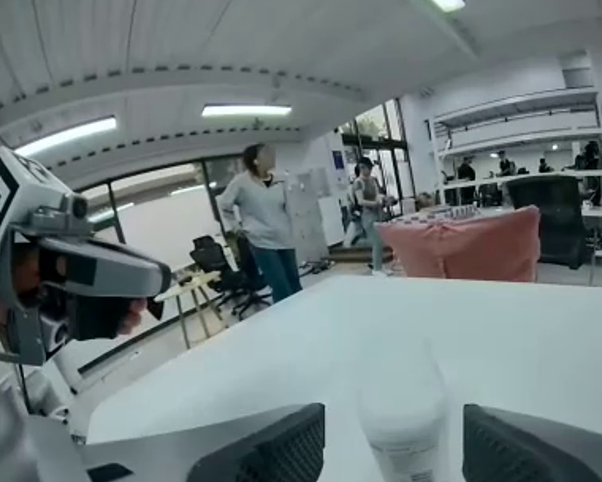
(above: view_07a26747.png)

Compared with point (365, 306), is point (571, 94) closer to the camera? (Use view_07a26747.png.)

no

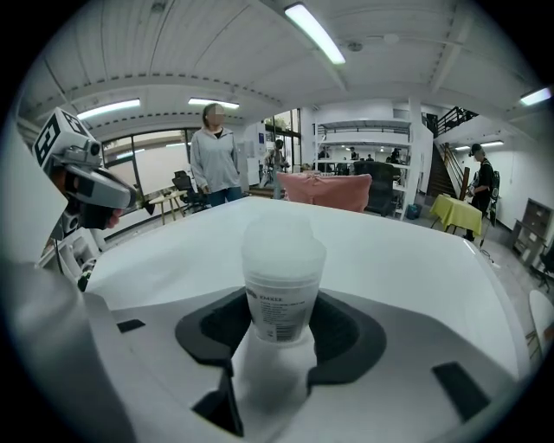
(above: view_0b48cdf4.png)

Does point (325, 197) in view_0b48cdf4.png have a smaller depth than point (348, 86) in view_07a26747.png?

yes

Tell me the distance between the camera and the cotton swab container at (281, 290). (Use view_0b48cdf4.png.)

0.2 feet

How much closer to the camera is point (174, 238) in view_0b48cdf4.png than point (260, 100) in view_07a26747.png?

11.7 feet

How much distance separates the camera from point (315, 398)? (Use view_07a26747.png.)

0.7 feet

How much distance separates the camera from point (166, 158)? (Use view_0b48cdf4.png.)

10.3 feet

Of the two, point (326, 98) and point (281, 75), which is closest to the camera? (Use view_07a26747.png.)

point (281, 75)

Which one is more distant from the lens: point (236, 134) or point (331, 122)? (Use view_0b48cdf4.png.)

point (236, 134)

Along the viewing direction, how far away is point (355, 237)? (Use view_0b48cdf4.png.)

0.8 feet

